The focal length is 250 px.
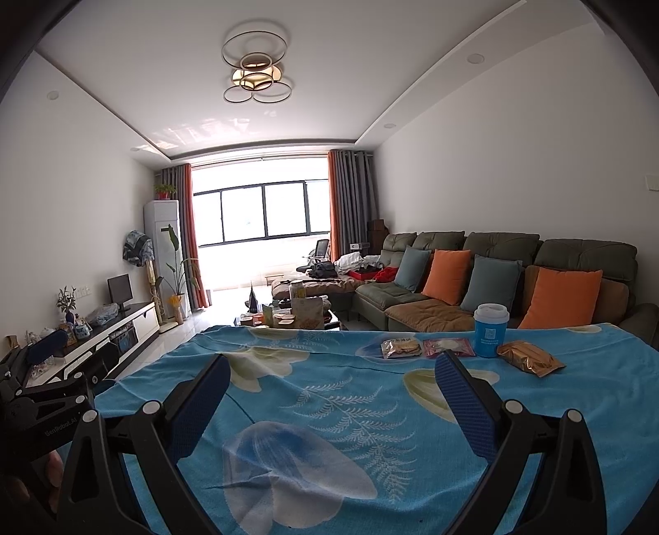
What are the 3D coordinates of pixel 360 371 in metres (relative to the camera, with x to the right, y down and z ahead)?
(0.042, 0.125, 0.350)

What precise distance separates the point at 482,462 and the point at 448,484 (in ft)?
0.131

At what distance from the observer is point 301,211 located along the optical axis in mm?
5181

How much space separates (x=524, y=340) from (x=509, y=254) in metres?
1.358

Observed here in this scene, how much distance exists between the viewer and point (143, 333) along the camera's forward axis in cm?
213.0

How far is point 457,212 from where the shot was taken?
2.155 meters

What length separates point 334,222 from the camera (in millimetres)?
3877

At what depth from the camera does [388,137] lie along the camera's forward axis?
3219 millimetres

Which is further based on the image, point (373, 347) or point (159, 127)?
point (159, 127)

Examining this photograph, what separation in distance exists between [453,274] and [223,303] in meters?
3.515

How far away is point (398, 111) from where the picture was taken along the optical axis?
237.4 cm

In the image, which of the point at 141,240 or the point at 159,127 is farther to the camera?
the point at 141,240

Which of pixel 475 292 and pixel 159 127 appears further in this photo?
pixel 159 127

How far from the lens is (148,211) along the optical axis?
9.248 ft

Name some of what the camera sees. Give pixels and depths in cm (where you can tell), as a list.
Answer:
- white lid [491, 311]: 32.9 cm
- blue flowered cloth [330, 395]: 29.6 cm
- gold-brown wrapper [529, 359]: 26.8 cm
- cluttered coffee table [288, 317]: 121.9 cm
- pink packet [449, 347]
- clear snack packet [400, 348]

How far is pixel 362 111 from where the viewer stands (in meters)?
2.513

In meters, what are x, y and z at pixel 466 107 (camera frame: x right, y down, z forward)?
(1.239, -1.632, 1.651)

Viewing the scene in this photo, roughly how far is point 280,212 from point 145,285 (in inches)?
123.00
